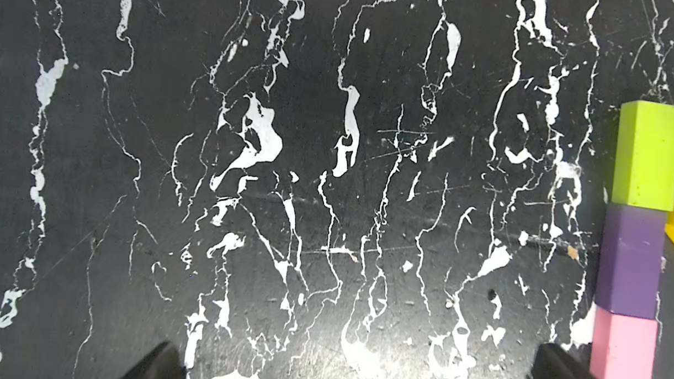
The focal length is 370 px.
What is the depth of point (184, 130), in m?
0.222
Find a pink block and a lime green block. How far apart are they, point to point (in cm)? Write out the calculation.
Pink block: at (624, 336), depth ≈ 21.9 cm
Lime green block: at (649, 126), depth ≈ 22.4 cm
Difference across the image ≈ 11.8 cm
Depth difference = 22.4 − 21.9 = 0.5 cm
Straight-line distance = √(difference across the image² + depth difference²) = √(11.8² + 0.5²) = 11.8 cm
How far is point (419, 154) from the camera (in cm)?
23.0
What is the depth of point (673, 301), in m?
0.237
